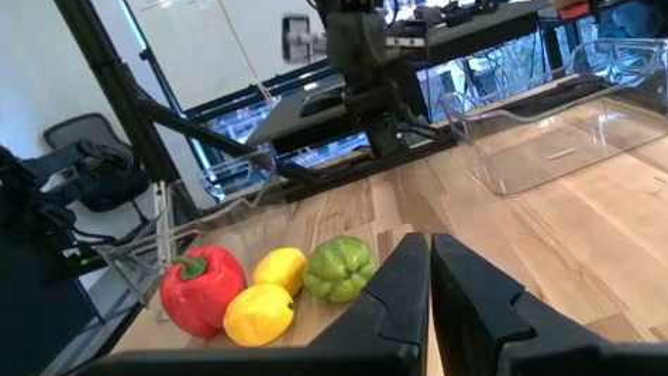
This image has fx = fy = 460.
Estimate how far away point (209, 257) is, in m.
0.46
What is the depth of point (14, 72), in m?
3.07
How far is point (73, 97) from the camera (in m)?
3.42
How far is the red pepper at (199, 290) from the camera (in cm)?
42.9
